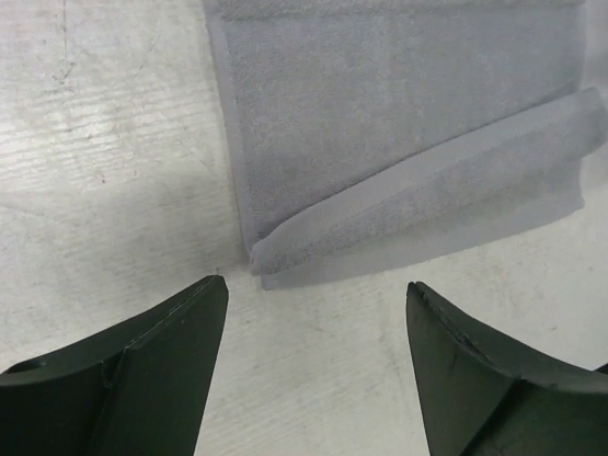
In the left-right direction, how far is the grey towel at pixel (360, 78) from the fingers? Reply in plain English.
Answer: The left-right offset of the grey towel with respect to the end effector is 0.8 inches right.
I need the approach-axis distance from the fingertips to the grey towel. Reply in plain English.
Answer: The along-axis distance from the fingertips to the grey towel works out to 5.8 inches.
